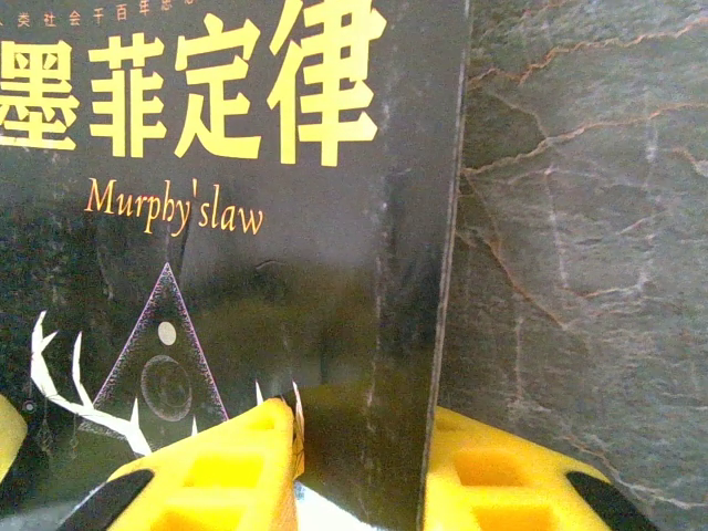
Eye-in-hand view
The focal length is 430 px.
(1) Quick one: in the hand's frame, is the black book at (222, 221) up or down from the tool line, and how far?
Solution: Up: 0.040 metres.
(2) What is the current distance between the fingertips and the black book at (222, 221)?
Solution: 0.053 metres.
